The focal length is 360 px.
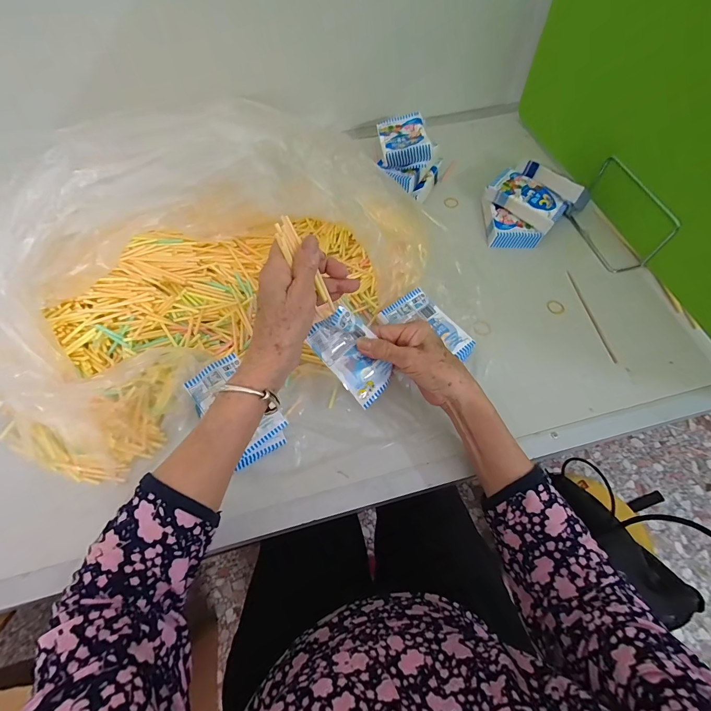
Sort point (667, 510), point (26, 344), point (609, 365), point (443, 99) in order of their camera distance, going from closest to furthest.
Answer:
point (26, 344)
point (609, 365)
point (443, 99)
point (667, 510)

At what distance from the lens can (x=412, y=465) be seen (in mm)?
387

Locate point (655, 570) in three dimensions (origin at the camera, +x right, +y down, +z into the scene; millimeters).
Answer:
(500, 358, 591)

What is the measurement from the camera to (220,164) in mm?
383

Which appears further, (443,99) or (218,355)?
(443,99)

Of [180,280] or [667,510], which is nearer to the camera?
[180,280]

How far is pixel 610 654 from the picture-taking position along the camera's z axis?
0.817ft

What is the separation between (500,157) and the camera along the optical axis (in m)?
0.60

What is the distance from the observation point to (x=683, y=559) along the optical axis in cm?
77.5

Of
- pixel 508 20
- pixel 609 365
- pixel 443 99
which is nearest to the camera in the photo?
pixel 609 365

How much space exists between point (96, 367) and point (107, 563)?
24.6cm

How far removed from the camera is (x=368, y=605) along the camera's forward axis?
0.40 metres

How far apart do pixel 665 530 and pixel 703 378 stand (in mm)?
603

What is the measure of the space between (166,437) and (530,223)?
54.4cm

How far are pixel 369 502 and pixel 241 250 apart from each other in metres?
0.36

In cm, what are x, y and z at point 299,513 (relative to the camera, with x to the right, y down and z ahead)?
(-5.8, 16.5, 37.0)

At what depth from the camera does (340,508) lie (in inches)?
14.59

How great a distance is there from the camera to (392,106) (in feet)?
2.35

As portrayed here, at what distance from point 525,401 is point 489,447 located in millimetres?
127

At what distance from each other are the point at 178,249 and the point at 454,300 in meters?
0.37

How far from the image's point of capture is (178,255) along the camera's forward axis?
0.46m

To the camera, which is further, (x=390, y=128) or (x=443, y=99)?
(x=443, y=99)

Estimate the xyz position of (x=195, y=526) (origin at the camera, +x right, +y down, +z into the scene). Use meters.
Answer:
(-0.117, 0.126, 0.261)
